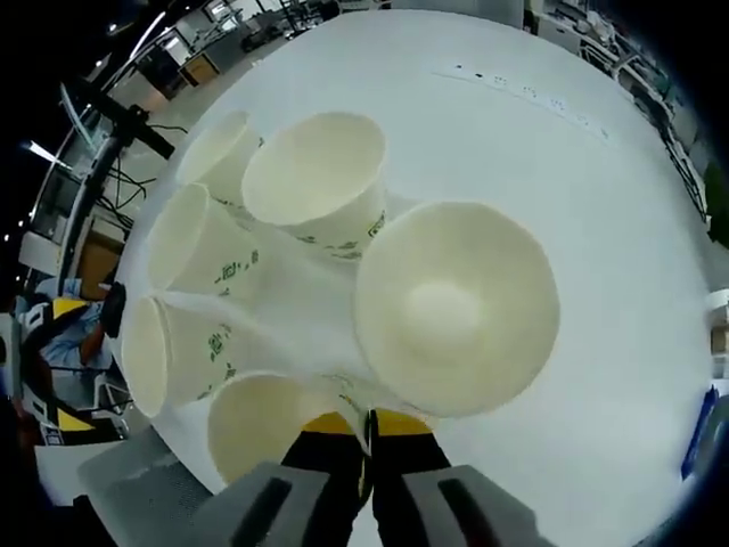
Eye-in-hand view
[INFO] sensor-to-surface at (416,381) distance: 70mm
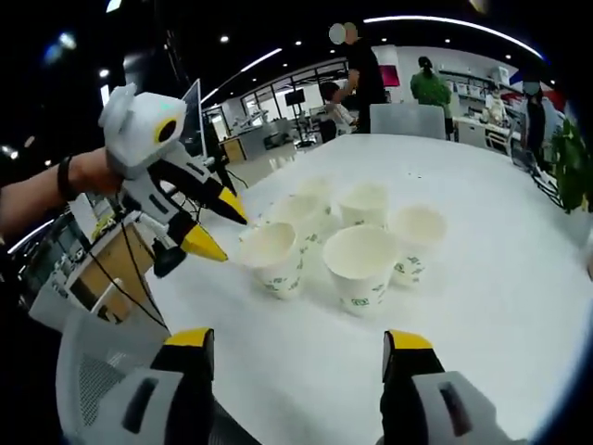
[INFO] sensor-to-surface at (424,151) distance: 583mm
